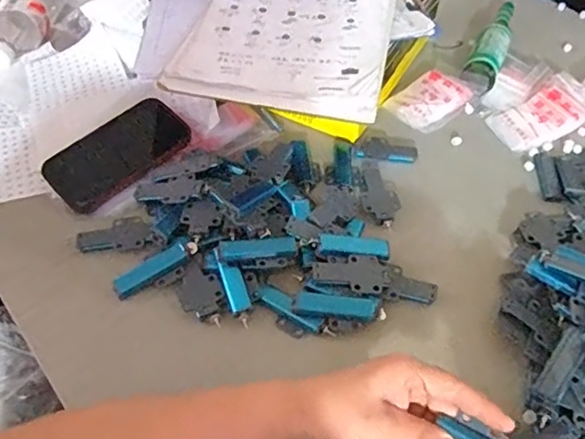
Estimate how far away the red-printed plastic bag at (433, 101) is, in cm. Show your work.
Opposite edges: (402, 122), (459, 78)
True size parallel to the image plane: about 10.0 cm
Size in the image = sqrt((459 - 402)^2 + (122 - 78)^2) = 72 px
Focal length: about 540 px
Depth = focal length * true size / size in the image = 540 * 10.0 / 72 = 75.0 cm
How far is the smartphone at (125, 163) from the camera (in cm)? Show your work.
Opposite edges: (57, 195), (175, 112)
True size parallel to the image plane: about 16.7 cm
Size in the image = sqrt((175 - 57)^2 + (195 - 112)^2) = 144 px
Depth = focal length * true size / size in the image = 540 * 16.7 / 144 = 62.6 cm
